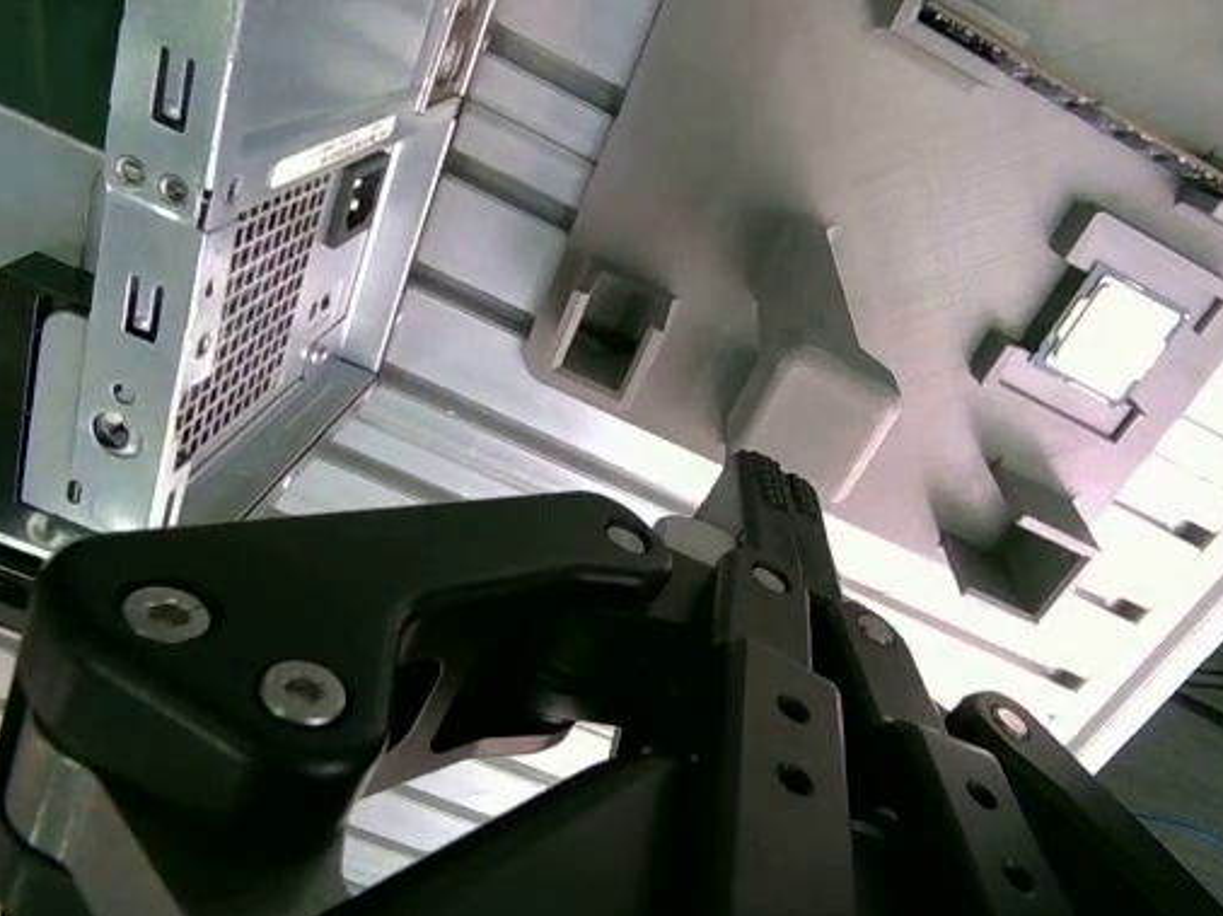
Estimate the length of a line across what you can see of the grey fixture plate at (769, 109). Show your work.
Physical size ≈ 21.6 cm
Opposite edges: (609, 139), (1184, 405)
Apparent size = √((1184 − 609)² + (405 − 139)²) = 634 px
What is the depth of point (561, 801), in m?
0.080
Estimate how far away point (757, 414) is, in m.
0.196
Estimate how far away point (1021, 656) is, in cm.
40.9
